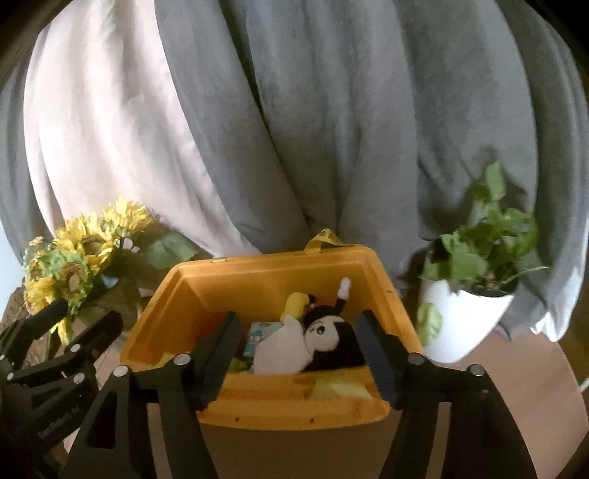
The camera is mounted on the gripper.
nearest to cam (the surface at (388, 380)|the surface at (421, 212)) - the surface at (388, 380)
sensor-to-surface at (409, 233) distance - 0.311 metres
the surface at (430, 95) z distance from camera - 0.223 metres
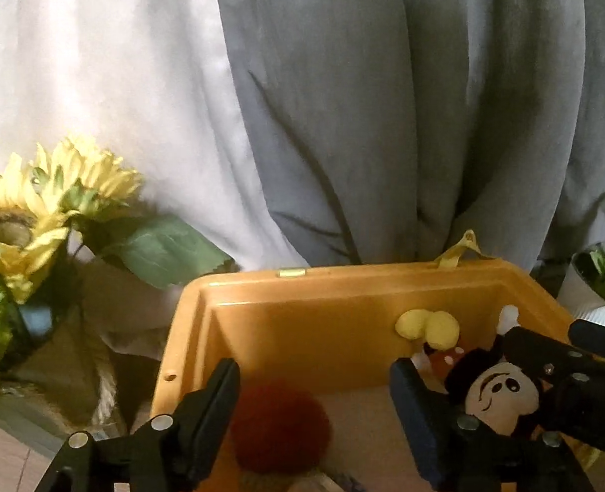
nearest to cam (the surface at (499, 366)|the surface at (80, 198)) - the surface at (80, 198)
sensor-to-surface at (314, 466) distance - 0.186 metres
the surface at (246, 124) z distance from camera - 0.286 metres
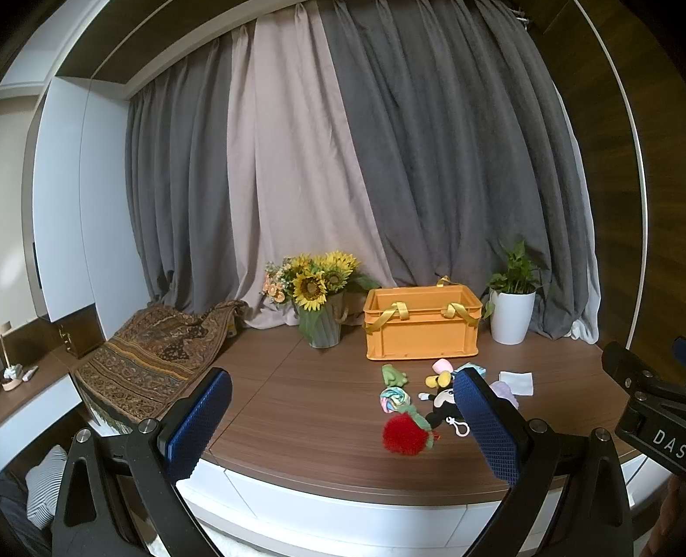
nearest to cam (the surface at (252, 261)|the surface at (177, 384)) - the surface at (177, 384)
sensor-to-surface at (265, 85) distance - 0.710 metres
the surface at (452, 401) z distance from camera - 0.406 metres
